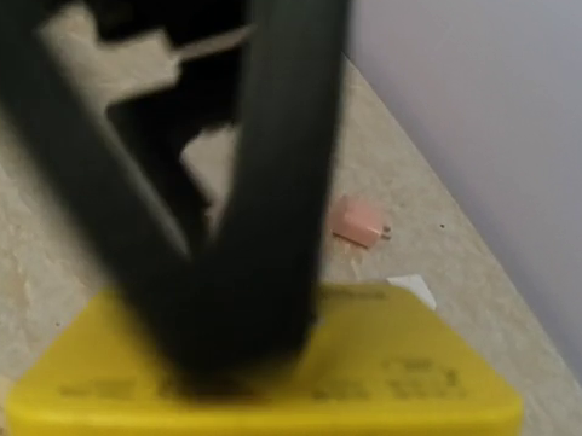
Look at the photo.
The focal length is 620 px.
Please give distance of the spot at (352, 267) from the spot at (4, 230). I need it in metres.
0.314 metres.
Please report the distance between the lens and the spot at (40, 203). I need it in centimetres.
47.2 centimetres.
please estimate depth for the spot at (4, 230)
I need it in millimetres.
440 millimetres.
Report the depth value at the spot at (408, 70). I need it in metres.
0.825 metres.
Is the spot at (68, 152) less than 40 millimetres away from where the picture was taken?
No.
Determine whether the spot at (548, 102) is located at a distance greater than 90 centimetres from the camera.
No.
